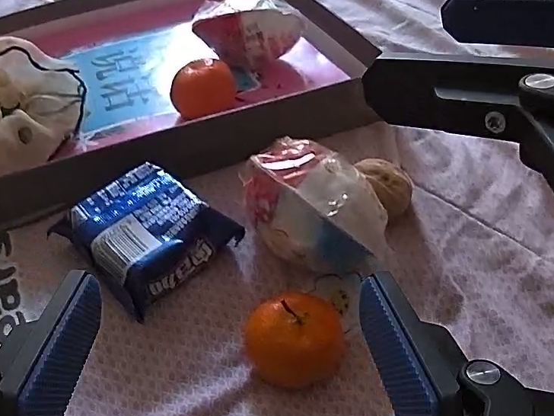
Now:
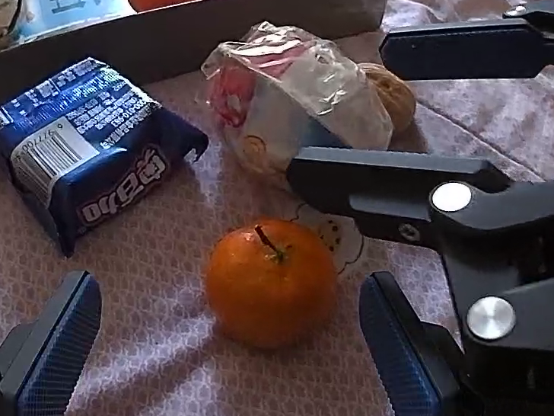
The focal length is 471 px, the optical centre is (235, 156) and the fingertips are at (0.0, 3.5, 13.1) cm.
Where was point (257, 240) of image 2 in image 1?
[282, 309]
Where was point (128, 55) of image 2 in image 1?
[175, 153]
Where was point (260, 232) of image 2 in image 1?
[284, 303]
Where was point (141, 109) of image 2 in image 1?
[192, 208]
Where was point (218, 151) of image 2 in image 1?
[252, 236]
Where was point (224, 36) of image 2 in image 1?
[254, 142]
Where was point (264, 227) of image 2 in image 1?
[288, 299]
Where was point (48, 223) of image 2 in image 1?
[123, 297]
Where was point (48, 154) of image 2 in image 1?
[121, 244]
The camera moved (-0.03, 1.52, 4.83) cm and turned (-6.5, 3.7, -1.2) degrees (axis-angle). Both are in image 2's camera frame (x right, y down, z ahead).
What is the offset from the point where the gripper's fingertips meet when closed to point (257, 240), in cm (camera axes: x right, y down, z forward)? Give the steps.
Match in image 1: (282, 309)
Lens distortion: too large to triangulate
Depth ≈ 13.1 cm
Right of the camera = (x - centre x) · depth / focal length = (257 - 235) · 13.1 / 471 = 0.6 cm
Down from the camera = (y - centre y) · depth / focal length = (240 - 156) · 13.1 / 471 = 2.3 cm
From the fingertips = (right, down, depth) - fingertips = (0.6, 2.3, 13.1) - (0.0, 3.5, 13.1) = (0.6, -1.2, 0.0) cm
Would closing now pinch that exact spot? maybe
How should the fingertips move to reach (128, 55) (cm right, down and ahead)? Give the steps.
Match in image 1: (175, 153)
Lens distortion: too large to triangulate
Depth ≈ 19.9 cm
Right of the camera ≈ -4.6 cm
Down from the camera ≈ -4.4 cm
From the fingertips = (right, down, depth) - fingertips = (-4.6, -4.4, 19.9) - (0.0, 3.5, 13.1) = (-4.6, -7.9, 6.8) cm
Would closing now pinch that exact spot? no
